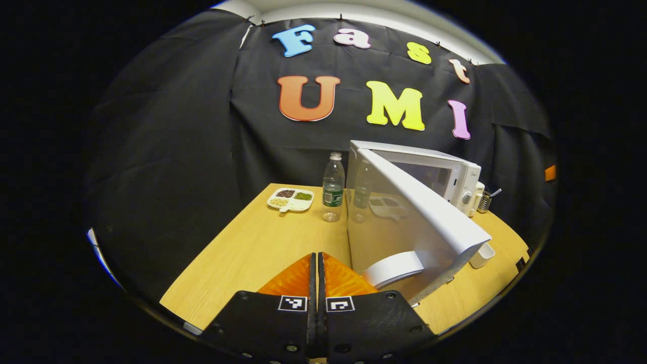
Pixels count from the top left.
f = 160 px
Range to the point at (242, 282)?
8.5 inches.

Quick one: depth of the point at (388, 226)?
6.3 inches.

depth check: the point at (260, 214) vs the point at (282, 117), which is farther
The point at (282, 117).

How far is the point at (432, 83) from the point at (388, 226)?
41.8 inches.

